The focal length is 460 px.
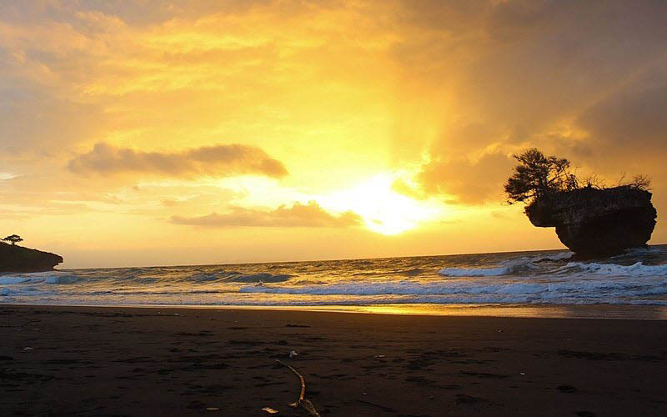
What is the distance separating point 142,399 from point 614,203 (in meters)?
37.0

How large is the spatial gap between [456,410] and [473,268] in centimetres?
3673

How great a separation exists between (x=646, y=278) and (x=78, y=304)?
23.8m

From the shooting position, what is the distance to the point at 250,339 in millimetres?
8086

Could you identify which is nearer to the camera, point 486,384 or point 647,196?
point 486,384

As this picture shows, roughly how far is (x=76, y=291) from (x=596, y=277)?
2995cm

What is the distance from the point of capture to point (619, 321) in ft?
32.6

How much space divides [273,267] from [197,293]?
46592mm

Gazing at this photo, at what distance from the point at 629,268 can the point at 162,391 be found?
26529mm

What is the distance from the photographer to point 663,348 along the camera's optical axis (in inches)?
271

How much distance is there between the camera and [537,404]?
4008mm

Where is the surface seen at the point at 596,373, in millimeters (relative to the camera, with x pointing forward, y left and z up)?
(5281, -2989, -1871)

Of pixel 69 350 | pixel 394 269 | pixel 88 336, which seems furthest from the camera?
pixel 394 269

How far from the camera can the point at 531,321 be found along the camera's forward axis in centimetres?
1030

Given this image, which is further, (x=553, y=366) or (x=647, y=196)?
(x=647, y=196)

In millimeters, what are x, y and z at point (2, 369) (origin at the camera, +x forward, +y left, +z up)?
(5328, 3799, -1840)

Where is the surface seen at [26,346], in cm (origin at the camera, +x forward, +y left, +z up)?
(722, 477, -214)

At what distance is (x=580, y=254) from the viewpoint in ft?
121

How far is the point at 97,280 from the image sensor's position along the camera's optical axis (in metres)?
41.4

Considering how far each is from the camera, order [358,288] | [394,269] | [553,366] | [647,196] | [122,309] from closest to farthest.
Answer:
[553,366], [122,309], [358,288], [647,196], [394,269]

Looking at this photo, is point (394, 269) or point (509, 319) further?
point (394, 269)

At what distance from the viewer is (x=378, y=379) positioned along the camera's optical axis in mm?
4914

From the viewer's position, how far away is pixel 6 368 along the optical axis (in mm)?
5391
